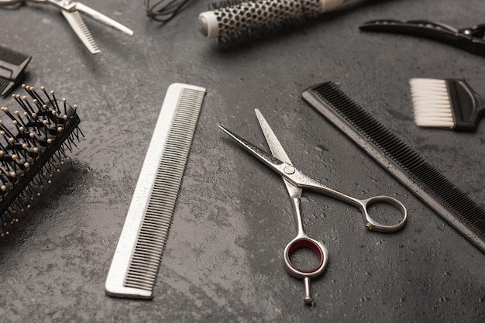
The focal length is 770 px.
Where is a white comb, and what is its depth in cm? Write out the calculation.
Location: (155, 196)
Edge pixels: (124, 297), (187, 86)
Span in the image = √((187 − 124)² + (297 − 86)²) = 220 px
True span ≈ 16.5 cm
Distance from the camera = focal length × true span / span in the image = 770 × 16.5 / 220 = 57.8 cm
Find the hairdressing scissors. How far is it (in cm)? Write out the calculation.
Location: (295, 194)
Edge pixels: (222, 126), (328, 259)
Span in the image = √((328 − 222)² + (259 − 126)²) = 170 px
True span ≈ 12.8 cm
Distance from the camera = focal length × true span / span in the image = 770 × 12.8 / 170 = 58.0 cm
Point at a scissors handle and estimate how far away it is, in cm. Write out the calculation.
Location: (358, 204)
Edge pixels: (291, 174), (404, 224)
Span in the image = √((404 − 291)² + (224 − 174)²) = 124 px
True span ≈ 9.3 cm
Distance from the camera = focal length × true span / span in the image = 770 × 9.3 / 124 = 57.8 cm
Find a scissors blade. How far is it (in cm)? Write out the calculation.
Location: (277, 152)
Edge pixels: (256, 108), (298, 197)
Span in the image = √((298 − 256)² + (197 − 108)²) = 98 px
True span ≈ 7.7 cm
Distance from the camera = focal length × true span / span in the image = 770 × 7.7 / 98 = 60.5 cm
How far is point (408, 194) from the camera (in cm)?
59.1
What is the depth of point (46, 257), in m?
0.55
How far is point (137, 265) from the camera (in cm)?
54.5
